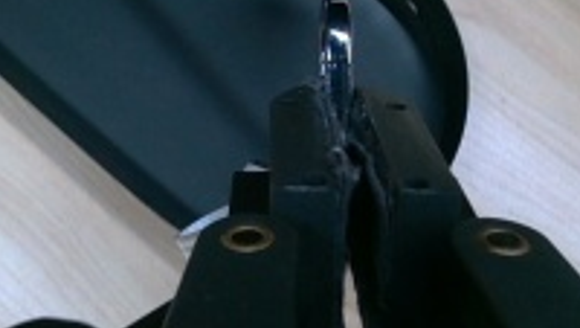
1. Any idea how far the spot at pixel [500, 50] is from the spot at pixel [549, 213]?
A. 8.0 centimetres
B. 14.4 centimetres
A
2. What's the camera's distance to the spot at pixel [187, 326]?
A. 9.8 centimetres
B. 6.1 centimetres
B
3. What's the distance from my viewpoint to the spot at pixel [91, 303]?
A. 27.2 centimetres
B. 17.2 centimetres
A
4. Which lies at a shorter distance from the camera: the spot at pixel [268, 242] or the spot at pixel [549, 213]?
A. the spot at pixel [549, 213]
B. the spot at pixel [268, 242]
B
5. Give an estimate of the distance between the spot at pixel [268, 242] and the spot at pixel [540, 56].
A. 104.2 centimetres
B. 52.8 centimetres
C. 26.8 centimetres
C
